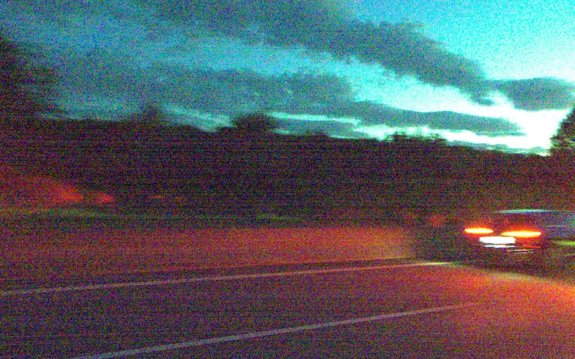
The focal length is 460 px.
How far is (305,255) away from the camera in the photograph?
36.6 feet

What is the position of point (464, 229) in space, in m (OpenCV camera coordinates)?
(3.59, 0.98, 9.24)

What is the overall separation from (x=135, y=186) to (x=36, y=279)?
36.8 metres

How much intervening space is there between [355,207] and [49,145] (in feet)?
105

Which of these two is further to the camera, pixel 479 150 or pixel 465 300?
pixel 479 150

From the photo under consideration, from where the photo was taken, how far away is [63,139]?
4755cm

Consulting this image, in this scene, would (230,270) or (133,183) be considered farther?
(133,183)

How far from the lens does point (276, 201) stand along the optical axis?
4345cm

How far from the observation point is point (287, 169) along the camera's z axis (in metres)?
48.1

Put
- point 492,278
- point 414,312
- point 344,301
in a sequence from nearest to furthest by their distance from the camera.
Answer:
point 414,312 < point 344,301 < point 492,278

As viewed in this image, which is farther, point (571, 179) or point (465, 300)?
point (571, 179)

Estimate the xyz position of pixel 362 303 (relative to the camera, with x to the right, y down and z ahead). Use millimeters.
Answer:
(1133, 1799, 6838)

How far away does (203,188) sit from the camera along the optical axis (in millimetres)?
43992

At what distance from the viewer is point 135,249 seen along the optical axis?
30.2ft

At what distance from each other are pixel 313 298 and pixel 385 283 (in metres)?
1.99

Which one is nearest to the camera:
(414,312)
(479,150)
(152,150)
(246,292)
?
(414,312)

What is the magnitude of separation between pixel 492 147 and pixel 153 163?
47715 mm

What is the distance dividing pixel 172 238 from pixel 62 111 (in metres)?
41.6

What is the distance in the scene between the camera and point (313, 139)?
177ft

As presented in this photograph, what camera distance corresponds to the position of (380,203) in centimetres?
4637

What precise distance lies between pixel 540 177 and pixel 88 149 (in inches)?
2548

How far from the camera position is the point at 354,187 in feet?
158

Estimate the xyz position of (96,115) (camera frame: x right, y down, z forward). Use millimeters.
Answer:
(-21954, -7036, 53044)
